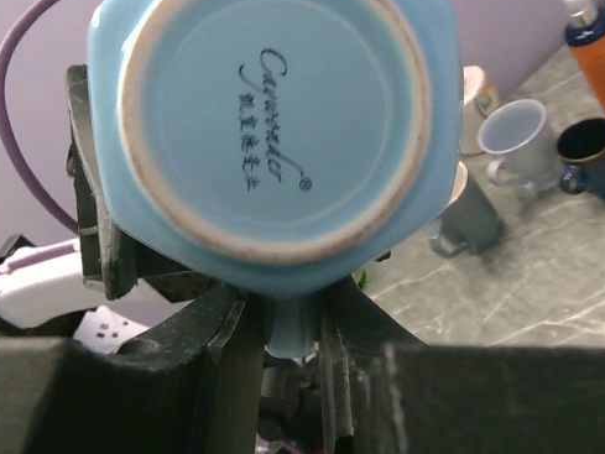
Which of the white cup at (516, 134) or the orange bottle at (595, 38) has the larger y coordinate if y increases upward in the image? the orange bottle
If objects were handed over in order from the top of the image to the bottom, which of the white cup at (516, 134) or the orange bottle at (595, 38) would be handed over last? the white cup
